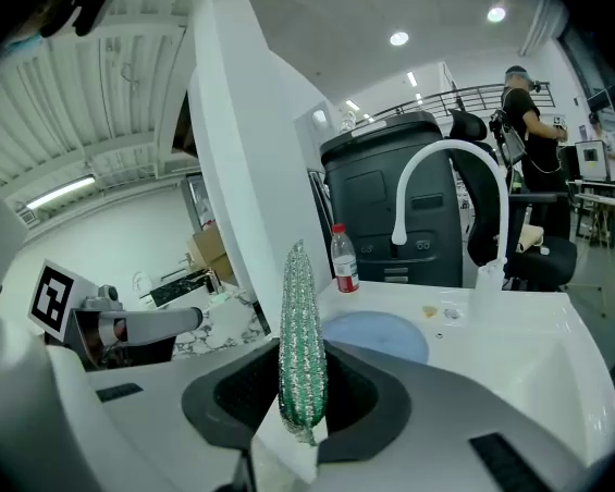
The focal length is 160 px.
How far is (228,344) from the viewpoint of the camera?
0.60 m

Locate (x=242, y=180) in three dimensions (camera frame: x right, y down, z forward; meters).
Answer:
(-0.186, -0.193, 0.439)

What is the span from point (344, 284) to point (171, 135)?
279.9 cm

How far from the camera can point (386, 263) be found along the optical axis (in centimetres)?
67.2

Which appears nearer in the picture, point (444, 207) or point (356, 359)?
point (356, 359)

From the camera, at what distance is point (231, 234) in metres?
1.26

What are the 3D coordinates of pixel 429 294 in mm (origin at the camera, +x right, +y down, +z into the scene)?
(322, 121, 369)

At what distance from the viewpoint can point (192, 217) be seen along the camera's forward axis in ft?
6.36

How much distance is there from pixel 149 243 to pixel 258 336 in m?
3.20

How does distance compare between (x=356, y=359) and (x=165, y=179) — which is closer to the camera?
(x=356, y=359)

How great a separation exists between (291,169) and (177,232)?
10.903 feet

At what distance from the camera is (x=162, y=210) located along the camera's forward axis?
8.300ft

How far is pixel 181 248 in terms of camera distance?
2.74m

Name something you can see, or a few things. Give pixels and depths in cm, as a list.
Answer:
- arched white faucet [401, 223]: 30.1 cm

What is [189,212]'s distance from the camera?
1.94 meters

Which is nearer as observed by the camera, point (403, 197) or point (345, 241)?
point (403, 197)

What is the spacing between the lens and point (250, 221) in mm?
477

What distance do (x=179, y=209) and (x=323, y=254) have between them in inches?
136.54
